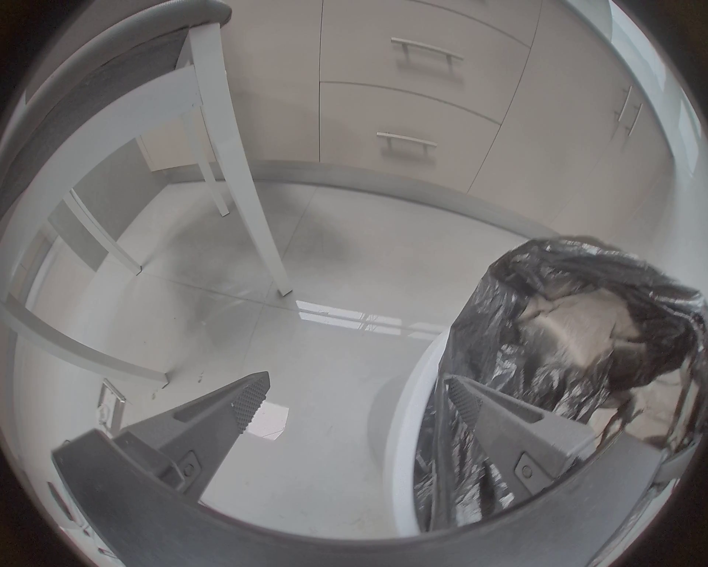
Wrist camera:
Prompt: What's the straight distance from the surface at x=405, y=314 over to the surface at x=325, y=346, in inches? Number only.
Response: 7.1

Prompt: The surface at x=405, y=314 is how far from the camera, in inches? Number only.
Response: 15.8

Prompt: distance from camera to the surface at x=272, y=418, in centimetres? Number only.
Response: 27.3

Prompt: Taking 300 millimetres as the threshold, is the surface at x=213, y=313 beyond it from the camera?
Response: yes

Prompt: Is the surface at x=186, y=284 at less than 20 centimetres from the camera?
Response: no

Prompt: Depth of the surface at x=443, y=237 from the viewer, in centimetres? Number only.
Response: 53.9

